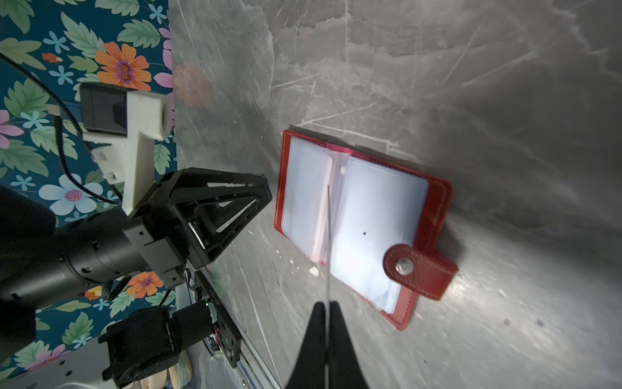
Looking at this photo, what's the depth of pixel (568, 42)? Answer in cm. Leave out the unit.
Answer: 9.0
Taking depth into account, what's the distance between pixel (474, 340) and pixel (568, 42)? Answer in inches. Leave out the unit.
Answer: 5.7
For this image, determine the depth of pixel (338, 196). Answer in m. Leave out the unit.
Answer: 0.179
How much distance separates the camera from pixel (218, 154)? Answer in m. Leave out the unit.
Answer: 0.352
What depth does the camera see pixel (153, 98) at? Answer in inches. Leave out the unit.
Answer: 6.1
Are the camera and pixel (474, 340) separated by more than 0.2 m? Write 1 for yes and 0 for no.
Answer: 0
